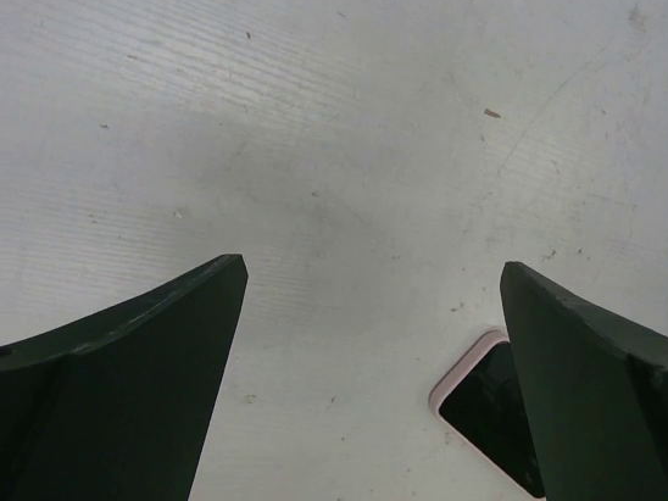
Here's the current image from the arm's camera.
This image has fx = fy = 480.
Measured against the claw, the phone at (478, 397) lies right.
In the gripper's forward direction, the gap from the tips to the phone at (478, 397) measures three centimetres.
